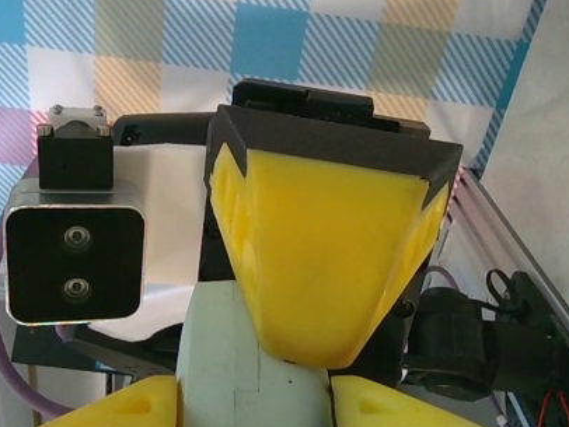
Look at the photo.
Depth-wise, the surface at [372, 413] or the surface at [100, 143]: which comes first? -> The surface at [372, 413]
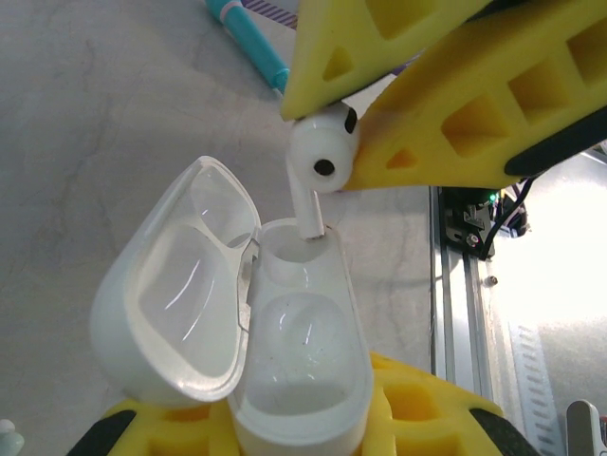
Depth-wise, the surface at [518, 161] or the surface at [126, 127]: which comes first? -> The surface at [518, 161]
